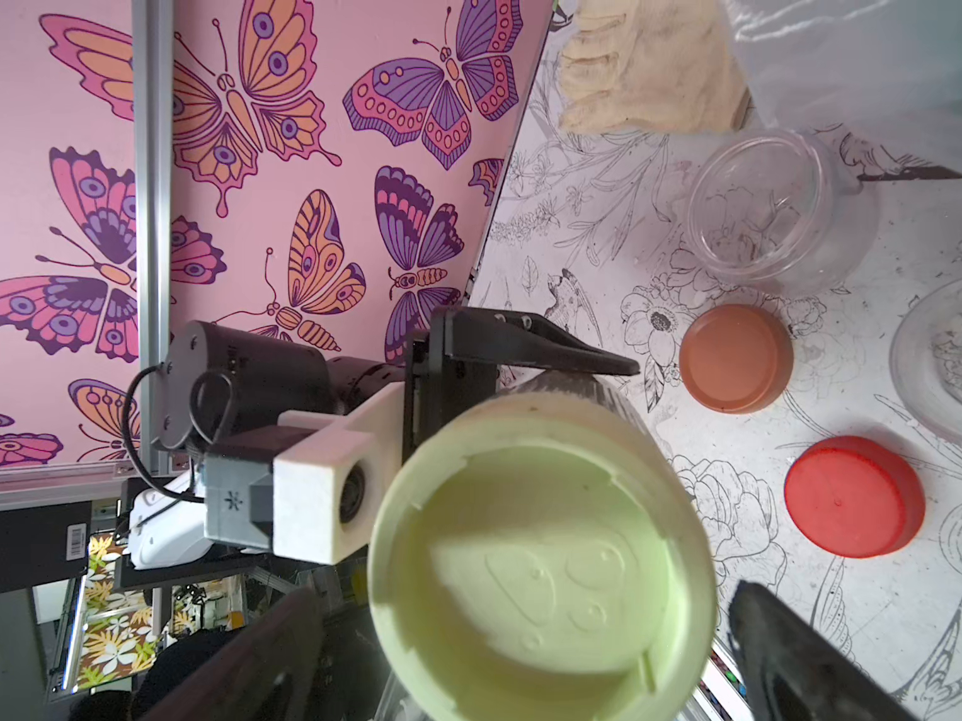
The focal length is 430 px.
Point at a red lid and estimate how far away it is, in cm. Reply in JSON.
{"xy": [855, 497], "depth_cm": 26.4}
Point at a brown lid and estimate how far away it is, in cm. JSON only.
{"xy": [738, 355], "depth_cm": 33.2}
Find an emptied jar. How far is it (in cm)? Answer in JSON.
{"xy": [780, 213], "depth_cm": 23.9}
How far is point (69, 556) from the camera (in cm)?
69.6
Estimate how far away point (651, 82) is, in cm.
40.8
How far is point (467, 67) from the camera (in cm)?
58.3
